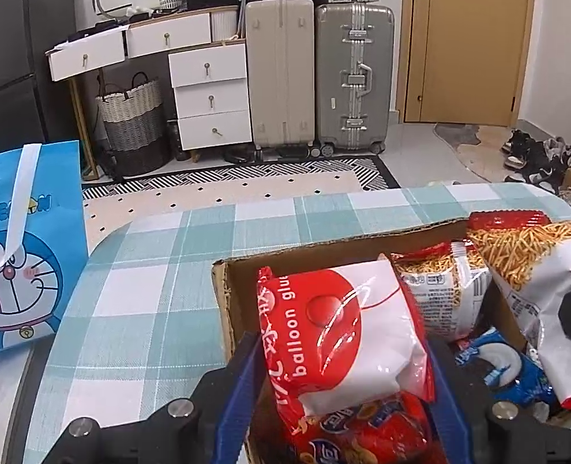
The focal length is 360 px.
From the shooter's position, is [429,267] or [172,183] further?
[172,183]

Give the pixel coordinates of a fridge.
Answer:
(19, 38)

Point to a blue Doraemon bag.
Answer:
[8,257]

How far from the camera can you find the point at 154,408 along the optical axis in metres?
0.244

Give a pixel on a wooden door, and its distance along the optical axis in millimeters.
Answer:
(469,3), 1796 millimeters

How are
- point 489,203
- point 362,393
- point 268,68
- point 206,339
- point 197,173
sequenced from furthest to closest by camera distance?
point 197,173, point 268,68, point 489,203, point 206,339, point 362,393

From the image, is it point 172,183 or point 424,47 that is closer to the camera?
point 172,183

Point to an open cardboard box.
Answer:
(239, 326)

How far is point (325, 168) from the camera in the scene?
1.672 meters

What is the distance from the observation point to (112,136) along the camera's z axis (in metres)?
1.649

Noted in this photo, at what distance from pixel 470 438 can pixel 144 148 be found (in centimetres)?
189.0

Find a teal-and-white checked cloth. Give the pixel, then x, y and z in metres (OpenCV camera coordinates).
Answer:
(135, 291), at (-0.165, 0.062, 0.358)

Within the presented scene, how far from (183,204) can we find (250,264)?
4.366 feet

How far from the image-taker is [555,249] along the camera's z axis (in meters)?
0.104

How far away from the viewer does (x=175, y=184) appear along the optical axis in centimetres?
165.6

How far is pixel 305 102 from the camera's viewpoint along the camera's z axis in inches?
64.18

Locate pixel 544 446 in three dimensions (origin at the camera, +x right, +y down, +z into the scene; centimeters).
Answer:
(5.4, 4.7, 5.1)

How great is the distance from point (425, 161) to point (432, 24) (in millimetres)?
1030

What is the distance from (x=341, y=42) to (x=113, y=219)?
4.191ft

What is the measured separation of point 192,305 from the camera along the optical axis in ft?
1.103

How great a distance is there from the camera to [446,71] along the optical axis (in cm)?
208.4

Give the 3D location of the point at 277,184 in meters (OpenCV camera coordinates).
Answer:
(-0.037, -0.212, 1.575)
